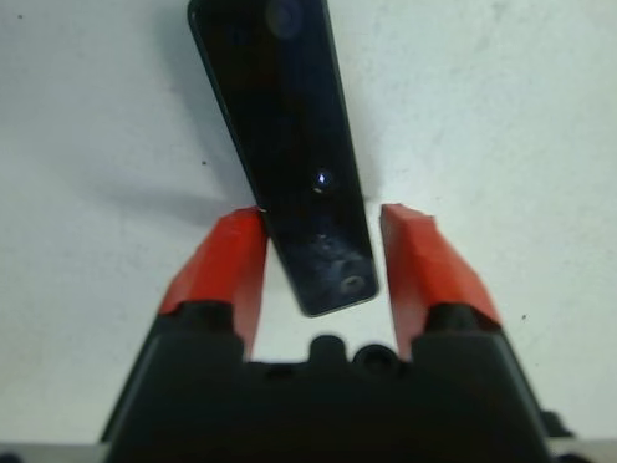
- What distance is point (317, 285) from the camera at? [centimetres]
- Its depth is about 11.6 cm.
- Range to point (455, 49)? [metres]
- The camera is 0.093 m from point (455, 49).
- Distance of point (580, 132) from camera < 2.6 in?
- no
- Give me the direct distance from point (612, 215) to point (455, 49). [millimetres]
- Around 89 mm, point to point.
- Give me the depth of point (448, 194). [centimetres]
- Estimated at 11.5 cm.
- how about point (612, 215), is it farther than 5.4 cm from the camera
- yes
